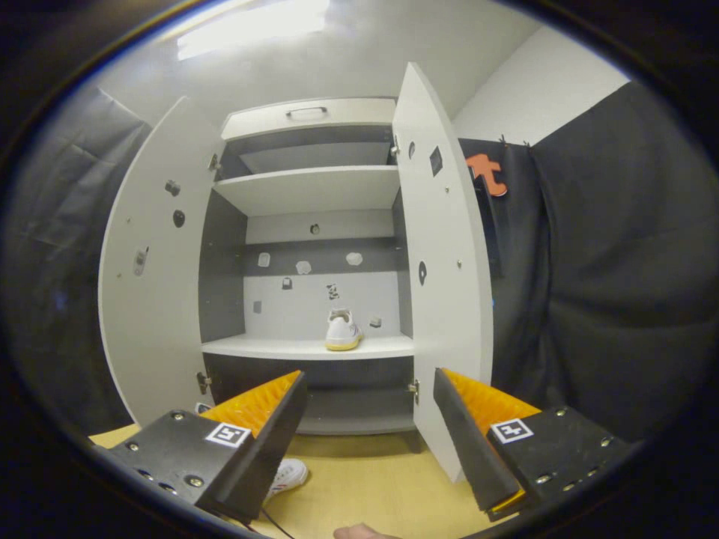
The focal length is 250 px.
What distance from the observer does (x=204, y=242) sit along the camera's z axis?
1.613 ft

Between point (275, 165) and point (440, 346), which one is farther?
point (275, 165)

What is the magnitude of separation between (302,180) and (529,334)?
1141 millimetres

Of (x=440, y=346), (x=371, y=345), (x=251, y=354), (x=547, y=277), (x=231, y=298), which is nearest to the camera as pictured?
(x=440, y=346)

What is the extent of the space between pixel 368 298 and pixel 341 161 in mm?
521

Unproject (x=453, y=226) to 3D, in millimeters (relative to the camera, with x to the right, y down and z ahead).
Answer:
(103, -54, 245)

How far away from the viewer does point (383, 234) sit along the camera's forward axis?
2.531 ft

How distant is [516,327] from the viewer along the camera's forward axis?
0.865 m

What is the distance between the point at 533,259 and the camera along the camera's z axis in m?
0.858

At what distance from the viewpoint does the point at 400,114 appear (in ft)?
1.388

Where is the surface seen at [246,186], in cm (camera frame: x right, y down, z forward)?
(-30.6, -25.3, 55.6)

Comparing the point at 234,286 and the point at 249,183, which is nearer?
the point at 249,183

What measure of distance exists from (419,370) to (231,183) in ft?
2.168

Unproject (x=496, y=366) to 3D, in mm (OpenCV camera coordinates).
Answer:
(610, 492, 863)

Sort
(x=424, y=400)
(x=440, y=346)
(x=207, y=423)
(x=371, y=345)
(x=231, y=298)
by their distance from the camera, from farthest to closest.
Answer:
(x=231, y=298), (x=371, y=345), (x=424, y=400), (x=440, y=346), (x=207, y=423)

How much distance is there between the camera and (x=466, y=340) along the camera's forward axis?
0.215 meters

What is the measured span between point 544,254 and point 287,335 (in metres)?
1.137

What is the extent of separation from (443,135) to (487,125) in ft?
5.854

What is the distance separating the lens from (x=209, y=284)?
0.515 meters

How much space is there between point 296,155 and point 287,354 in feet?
2.139

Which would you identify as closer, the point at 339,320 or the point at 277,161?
the point at 339,320

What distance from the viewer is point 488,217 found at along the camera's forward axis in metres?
0.931

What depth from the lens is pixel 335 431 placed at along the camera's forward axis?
1.328ft
